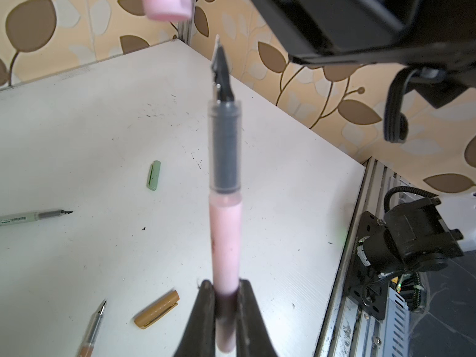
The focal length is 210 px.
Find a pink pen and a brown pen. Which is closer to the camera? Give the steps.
Pink pen: at (223, 218), depth ~ 7.4 cm
Brown pen: at (87, 347), depth ~ 23.3 cm
Depths: 7.4 < 23.3
Closer: pink pen
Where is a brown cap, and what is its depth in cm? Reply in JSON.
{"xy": [153, 312], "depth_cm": 26.4}
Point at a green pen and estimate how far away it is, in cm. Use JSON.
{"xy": [29, 216], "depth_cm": 28.8}
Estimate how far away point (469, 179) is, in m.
0.50
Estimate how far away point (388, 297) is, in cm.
35.8
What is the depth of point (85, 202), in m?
0.33
